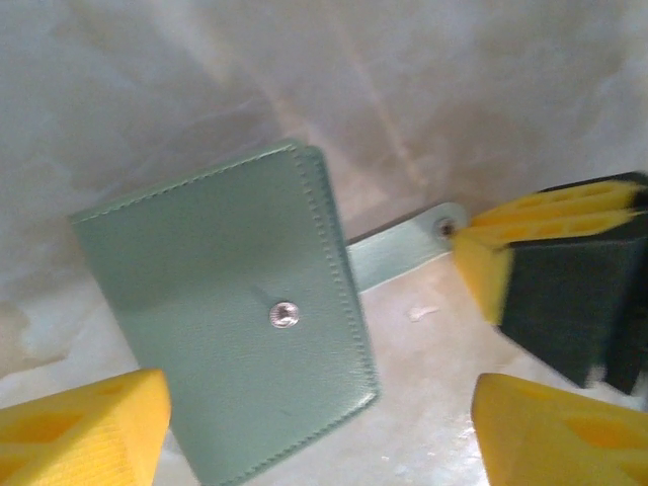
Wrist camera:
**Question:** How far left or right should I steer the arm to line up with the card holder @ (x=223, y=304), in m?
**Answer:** left by 0.030 metres

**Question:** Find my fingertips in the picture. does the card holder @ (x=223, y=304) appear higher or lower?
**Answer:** higher

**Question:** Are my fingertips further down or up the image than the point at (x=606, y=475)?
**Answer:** up

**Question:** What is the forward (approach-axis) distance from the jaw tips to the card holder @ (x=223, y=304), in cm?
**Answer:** 3.2 centimetres

